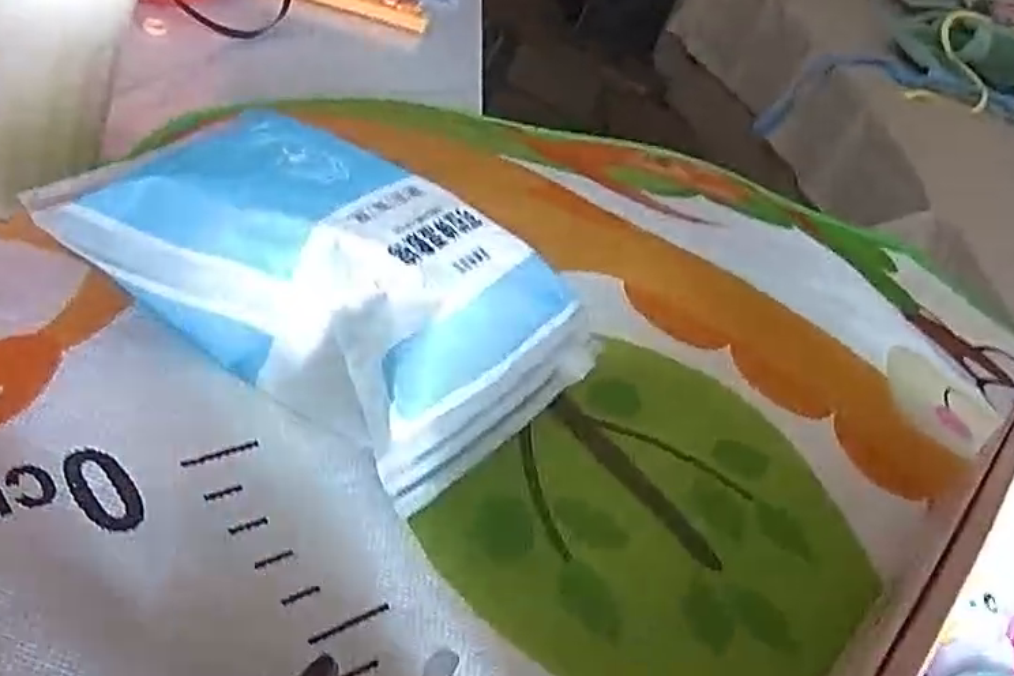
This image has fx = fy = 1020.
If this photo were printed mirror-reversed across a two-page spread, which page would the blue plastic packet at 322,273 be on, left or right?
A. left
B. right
B
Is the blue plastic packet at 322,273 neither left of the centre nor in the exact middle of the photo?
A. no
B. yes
A
